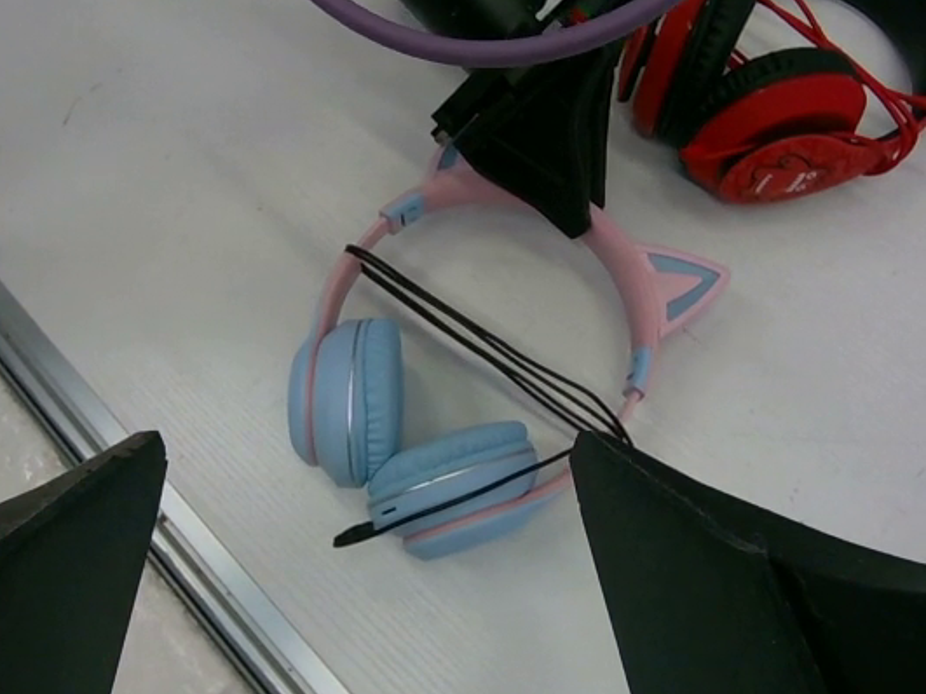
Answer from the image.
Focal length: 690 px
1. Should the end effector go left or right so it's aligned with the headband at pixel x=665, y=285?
right
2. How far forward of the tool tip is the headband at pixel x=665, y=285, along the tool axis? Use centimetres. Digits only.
17.1
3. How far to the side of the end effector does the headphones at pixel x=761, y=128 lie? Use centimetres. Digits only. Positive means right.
+19.1
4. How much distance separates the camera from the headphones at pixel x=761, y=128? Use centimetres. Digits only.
33.1
